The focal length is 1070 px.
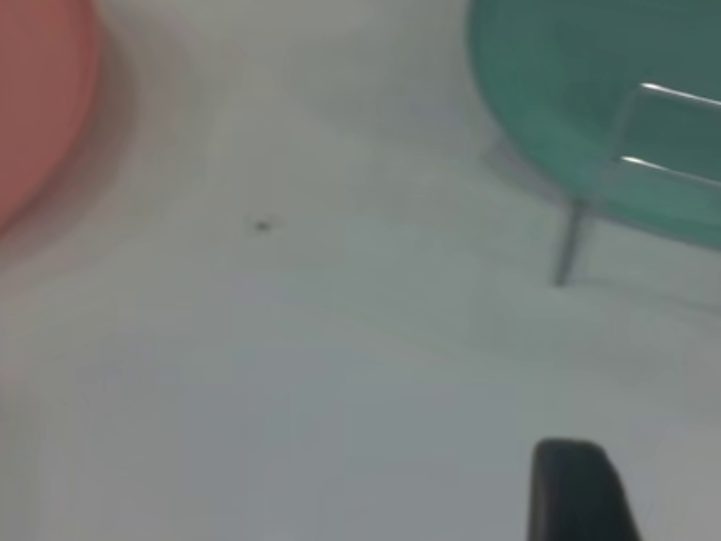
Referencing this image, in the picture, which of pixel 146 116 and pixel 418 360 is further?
pixel 146 116

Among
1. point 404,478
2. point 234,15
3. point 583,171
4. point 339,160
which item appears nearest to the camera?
point 404,478

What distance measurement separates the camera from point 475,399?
18.80 inches

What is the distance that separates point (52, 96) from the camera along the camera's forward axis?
573 mm

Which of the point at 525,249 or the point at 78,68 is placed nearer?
the point at 525,249

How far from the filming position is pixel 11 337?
1.687 ft

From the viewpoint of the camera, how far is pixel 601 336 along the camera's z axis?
19.16 inches

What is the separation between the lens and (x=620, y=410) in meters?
0.469

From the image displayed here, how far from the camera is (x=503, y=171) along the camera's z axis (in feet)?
1.752

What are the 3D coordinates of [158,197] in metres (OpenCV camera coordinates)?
(-0.103, -0.037, 0.545)

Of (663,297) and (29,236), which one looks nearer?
(663,297)

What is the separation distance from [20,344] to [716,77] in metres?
0.334

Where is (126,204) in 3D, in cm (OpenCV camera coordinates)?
(-11.9, -3.3, 54.5)

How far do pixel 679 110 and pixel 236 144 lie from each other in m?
0.221

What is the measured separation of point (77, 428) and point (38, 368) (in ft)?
0.126

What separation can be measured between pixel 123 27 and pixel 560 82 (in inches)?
10.29

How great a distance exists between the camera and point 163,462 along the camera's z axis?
477mm

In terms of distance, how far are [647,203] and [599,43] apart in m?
0.087

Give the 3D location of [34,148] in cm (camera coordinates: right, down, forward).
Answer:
(-16.9, -6.4, 55.8)

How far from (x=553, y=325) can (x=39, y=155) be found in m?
0.274

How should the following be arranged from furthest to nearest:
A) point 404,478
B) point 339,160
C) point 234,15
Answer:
point 234,15
point 339,160
point 404,478

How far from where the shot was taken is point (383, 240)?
521 millimetres

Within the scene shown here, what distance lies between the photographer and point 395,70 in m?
0.571
